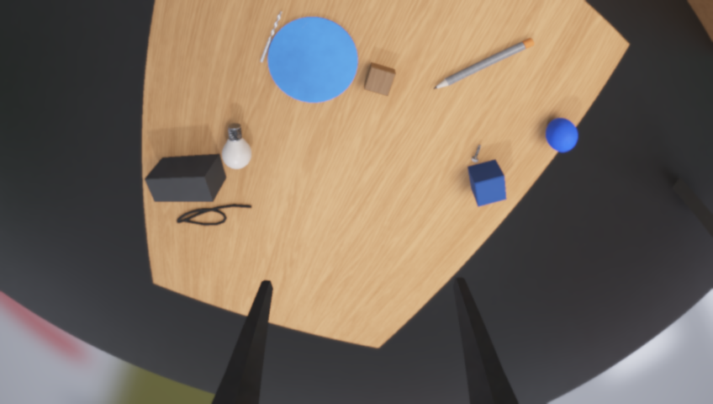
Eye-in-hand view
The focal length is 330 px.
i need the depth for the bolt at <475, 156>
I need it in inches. The depth is 15.7 inches.
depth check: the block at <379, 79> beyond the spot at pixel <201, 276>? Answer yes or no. no
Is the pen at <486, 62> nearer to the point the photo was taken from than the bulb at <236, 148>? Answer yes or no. yes
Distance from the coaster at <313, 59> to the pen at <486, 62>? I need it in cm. My estimate is 18.8 centimetres.
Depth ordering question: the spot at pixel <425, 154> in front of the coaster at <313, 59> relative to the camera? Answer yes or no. no
